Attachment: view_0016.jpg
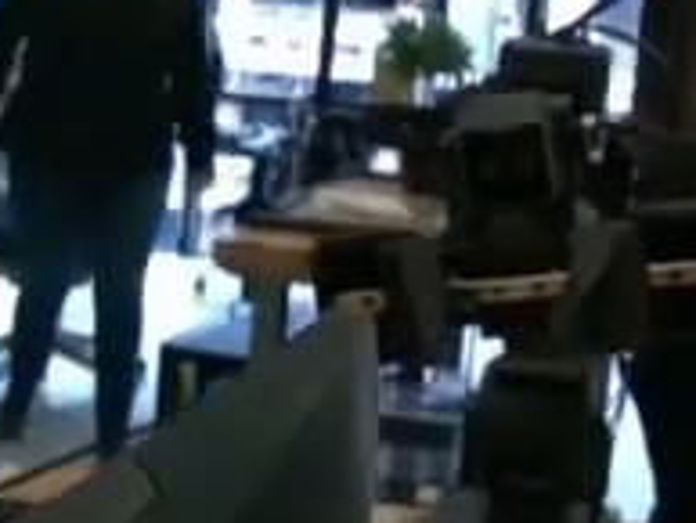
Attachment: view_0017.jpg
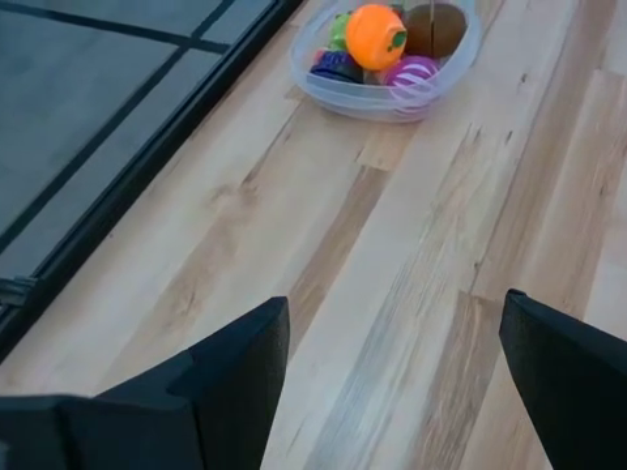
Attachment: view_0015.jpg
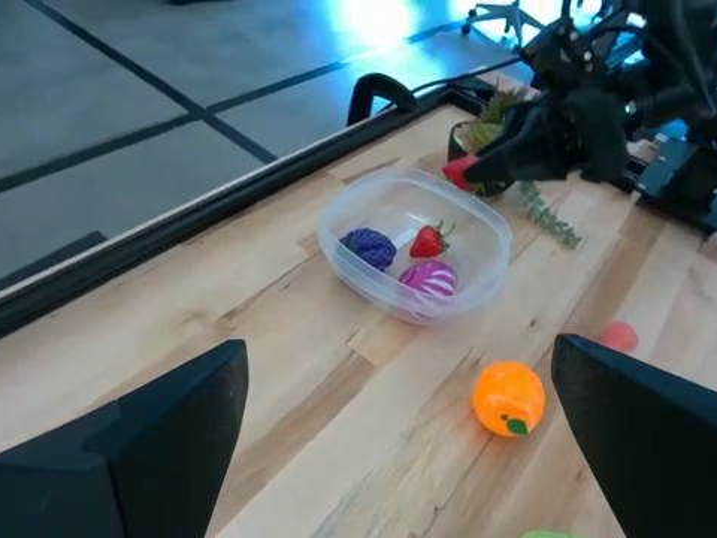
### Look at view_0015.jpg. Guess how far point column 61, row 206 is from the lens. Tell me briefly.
Looks like 1.65 metres.

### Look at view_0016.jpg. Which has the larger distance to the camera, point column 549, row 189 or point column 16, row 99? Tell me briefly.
Point column 16, row 99 is the more distant one.

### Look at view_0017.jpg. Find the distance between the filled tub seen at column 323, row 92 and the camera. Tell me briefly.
It's about 0.39 metres away.

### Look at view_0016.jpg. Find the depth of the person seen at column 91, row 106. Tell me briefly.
2.90 metres from the camera.

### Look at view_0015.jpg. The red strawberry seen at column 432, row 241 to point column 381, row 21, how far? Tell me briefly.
Estimated: 3.36 metres.

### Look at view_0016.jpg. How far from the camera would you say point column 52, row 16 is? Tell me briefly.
2.83 metres.

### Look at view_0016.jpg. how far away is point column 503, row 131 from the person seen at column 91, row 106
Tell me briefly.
It comes to 2.49 metres.

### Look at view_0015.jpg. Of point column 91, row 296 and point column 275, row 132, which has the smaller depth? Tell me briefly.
Point column 91, row 296.

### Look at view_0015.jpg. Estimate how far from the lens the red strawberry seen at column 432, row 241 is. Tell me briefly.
0.48 metres, roughly.

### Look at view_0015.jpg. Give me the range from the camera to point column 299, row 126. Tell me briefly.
Somewhere near 2.24 metres.

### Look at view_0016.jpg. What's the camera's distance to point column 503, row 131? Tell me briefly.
The camera is 0.53 metres from point column 503, row 131.

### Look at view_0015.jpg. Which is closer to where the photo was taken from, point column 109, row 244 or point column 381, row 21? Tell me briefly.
Looks like point column 109, row 244.

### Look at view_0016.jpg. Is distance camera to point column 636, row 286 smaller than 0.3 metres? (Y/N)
N

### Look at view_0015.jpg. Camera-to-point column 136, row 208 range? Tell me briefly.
Estimated at 1.70 metres.

